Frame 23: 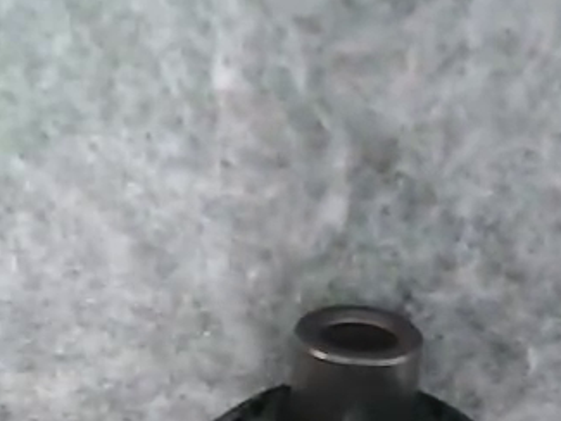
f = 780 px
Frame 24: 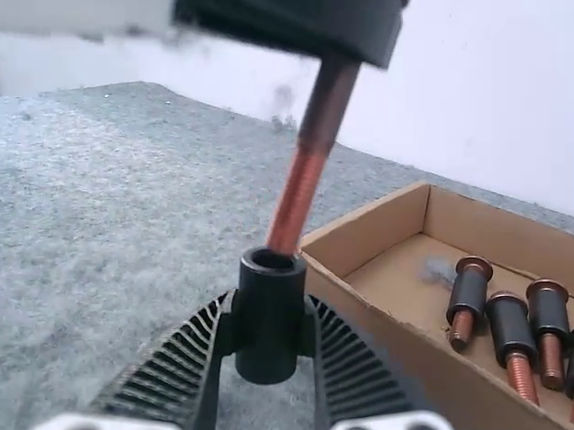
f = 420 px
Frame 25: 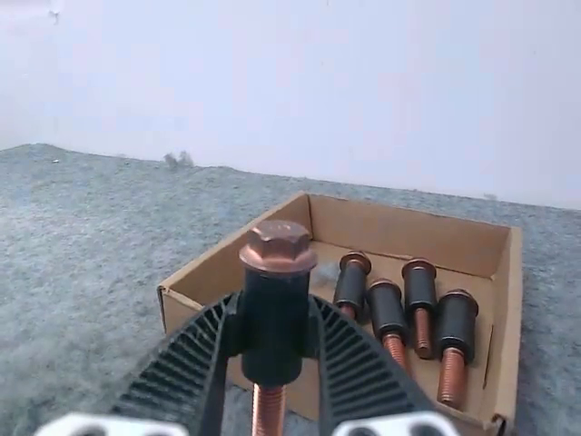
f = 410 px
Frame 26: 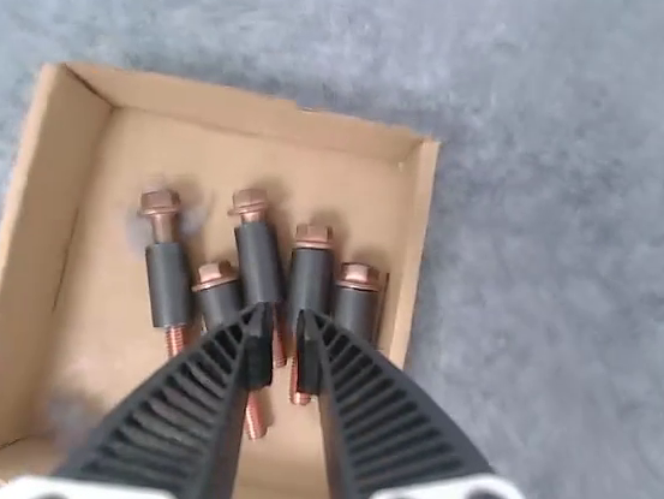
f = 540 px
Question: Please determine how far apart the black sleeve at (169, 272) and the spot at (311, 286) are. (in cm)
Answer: 6.2 cm

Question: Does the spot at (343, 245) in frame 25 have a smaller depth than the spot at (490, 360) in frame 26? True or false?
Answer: False

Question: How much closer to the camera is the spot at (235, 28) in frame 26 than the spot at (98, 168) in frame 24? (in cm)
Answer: 12.7 cm

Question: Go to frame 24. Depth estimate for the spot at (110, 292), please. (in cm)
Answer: 24.1 cm

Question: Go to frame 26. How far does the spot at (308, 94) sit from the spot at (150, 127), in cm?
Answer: 7.7 cm

